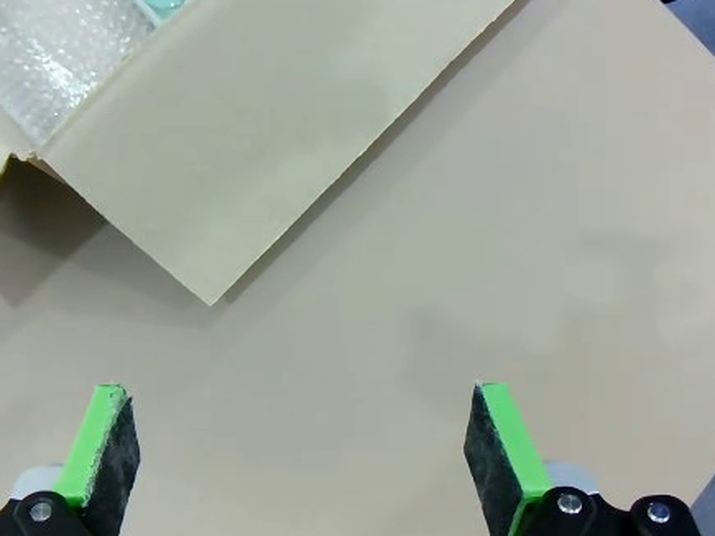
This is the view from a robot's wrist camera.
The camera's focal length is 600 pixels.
What depth does the camera see the box located at 227,92 at? [centimeters] Just the number.
Answer:
28.8
How far away from the viewer does the surface at 459,418 sit? [centimeters] Just the number.
Answer:
34.9
How much distance separates the camera from the surface at 140,528? [centimeters] Just the number.
Answer:
32.9
